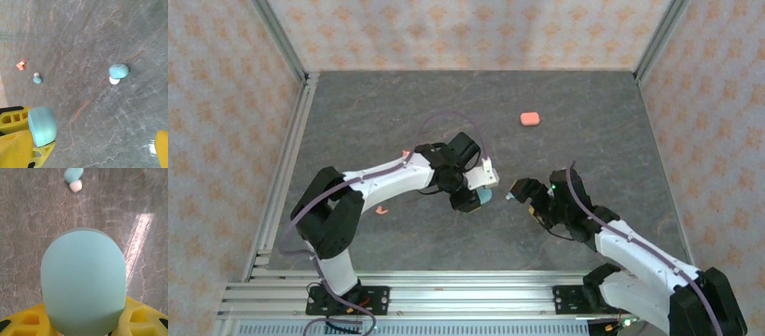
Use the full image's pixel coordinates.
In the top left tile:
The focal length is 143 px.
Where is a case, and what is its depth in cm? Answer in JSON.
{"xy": [42, 125], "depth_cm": 15.1}
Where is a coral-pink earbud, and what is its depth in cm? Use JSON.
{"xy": [21, 64], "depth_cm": 39.8}
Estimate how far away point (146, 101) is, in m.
0.146
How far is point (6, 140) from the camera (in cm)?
7.5
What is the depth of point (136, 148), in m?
0.163
